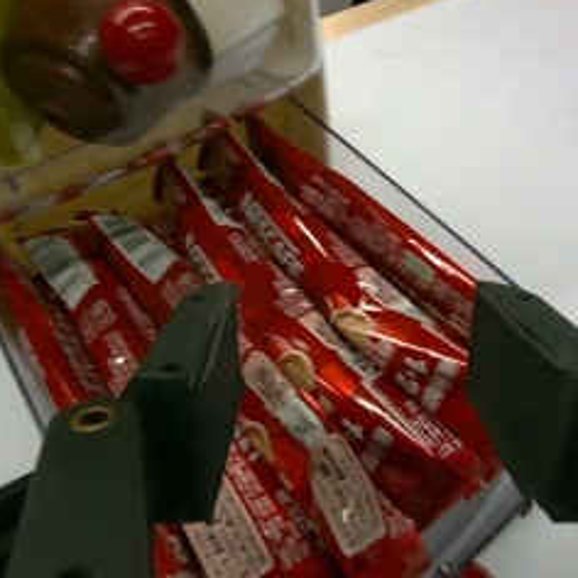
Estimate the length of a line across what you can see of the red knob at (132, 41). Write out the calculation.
Physical size ≈ 1.6 cm
Endpoints: (101, 41), (182, 41)
Size in the image = 182 - 101 = 81 px
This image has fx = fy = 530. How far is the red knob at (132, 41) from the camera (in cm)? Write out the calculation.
Distance = focal length × physical size / size in the image = 530 × 1.6 / 81 = 10.5 cm
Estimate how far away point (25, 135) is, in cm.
13.6
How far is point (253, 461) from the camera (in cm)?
13.7
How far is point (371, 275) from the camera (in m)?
0.167
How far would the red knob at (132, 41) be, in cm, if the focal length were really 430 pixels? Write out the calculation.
Distance = focal length × physical size / size in the image = 430 × 1.6 / 81 = 8.5 cm
